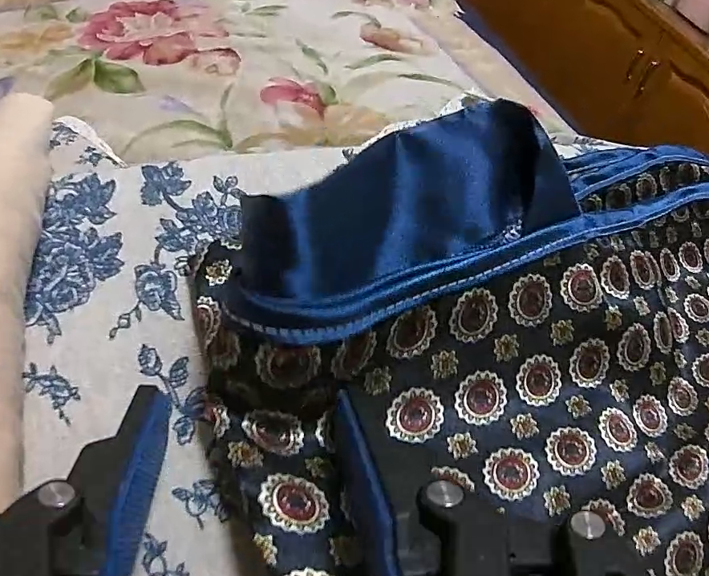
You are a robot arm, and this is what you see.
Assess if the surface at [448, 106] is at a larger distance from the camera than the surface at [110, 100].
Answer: yes
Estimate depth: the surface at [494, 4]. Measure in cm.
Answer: Roughly 162.8 cm from the viewpoint.
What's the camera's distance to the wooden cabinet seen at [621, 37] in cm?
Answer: It's 117.9 cm away.
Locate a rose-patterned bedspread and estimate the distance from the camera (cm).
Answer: [220, 61], 70.2 cm
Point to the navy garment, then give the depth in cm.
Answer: [540, 383], 14.3 cm
